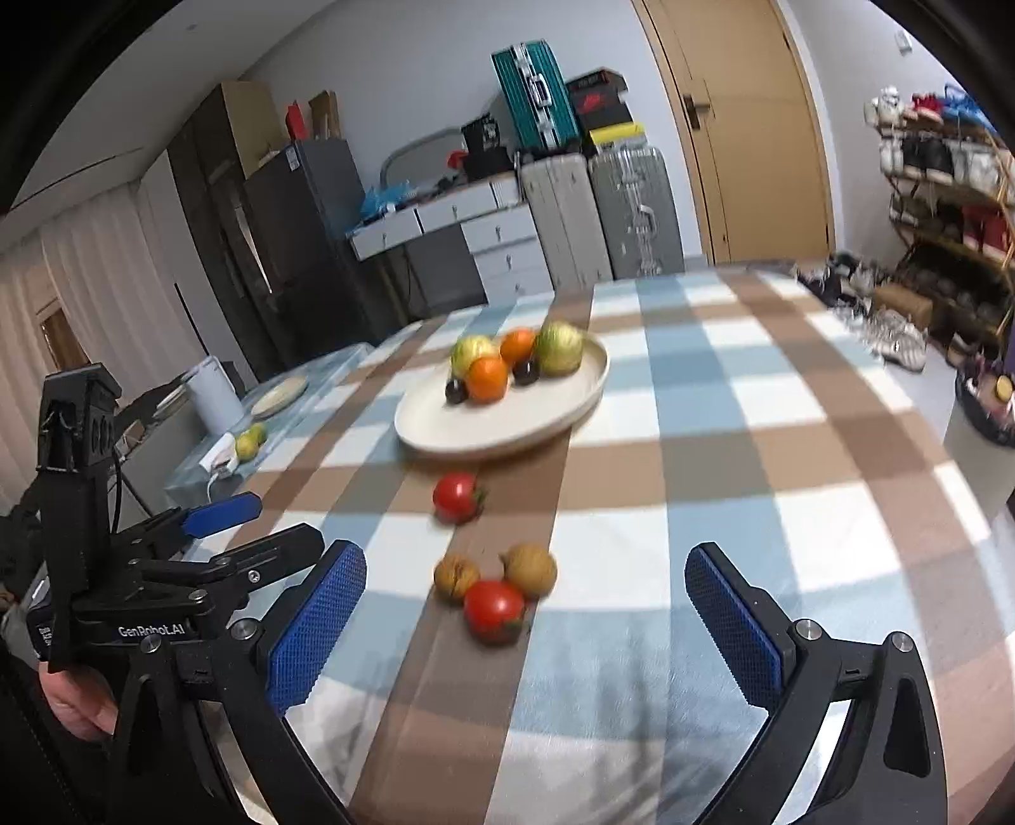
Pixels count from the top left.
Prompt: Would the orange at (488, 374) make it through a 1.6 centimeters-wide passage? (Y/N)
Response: N

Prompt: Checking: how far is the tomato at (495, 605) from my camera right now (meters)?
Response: around 0.160 meters

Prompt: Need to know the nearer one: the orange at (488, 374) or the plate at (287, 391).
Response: the orange

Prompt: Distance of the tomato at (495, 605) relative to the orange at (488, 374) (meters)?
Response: around 0.219 meters

